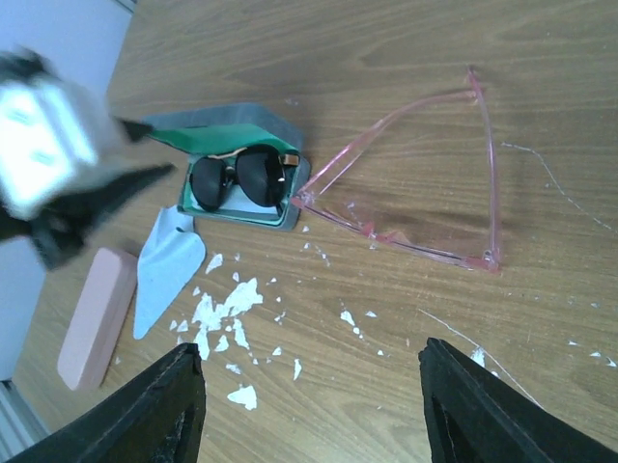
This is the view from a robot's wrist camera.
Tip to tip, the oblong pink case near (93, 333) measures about 16.4 cm.
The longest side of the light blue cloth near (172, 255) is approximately 15.0 cm.
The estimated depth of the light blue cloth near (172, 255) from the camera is 41.3 cm.
